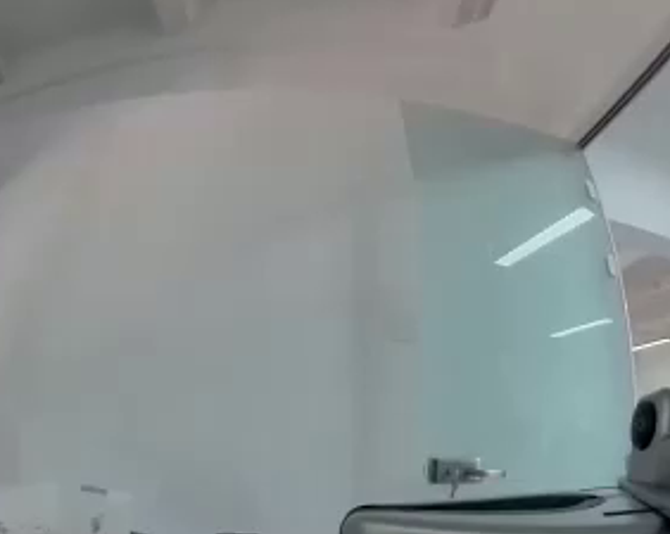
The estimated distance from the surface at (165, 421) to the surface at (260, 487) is 38.1 centimetres.
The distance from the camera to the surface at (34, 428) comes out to 87.8 centimetres.
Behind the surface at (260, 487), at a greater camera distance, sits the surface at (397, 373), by 21.5 centimetres.
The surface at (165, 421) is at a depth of 98.2 centimetres.
